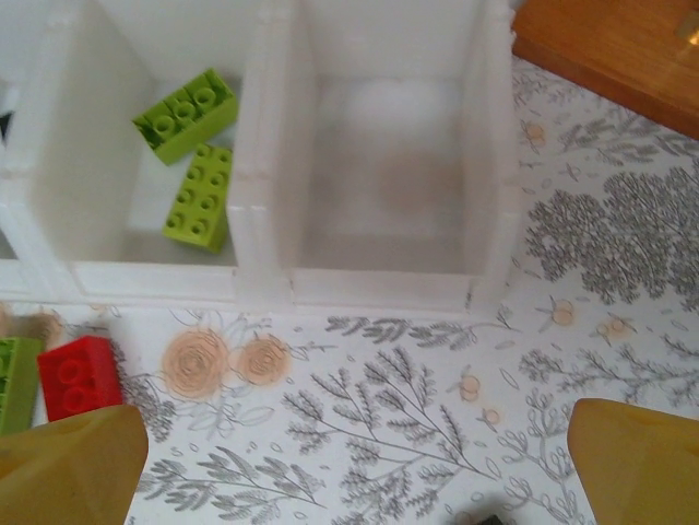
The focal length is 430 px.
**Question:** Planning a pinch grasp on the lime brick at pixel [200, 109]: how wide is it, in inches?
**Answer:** Roughly 1.5 inches.

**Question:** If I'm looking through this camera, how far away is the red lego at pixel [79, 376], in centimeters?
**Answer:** I'd estimate 23.8 centimeters.

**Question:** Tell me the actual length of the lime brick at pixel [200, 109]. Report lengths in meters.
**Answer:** I'd say 0.063 meters.

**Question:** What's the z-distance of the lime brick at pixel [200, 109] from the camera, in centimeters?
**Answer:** The lime brick at pixel [200, 109] sits about 27.8 centimeters away.

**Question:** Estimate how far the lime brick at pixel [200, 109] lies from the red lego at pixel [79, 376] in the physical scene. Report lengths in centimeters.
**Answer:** Looks like 17.8 centimeters.

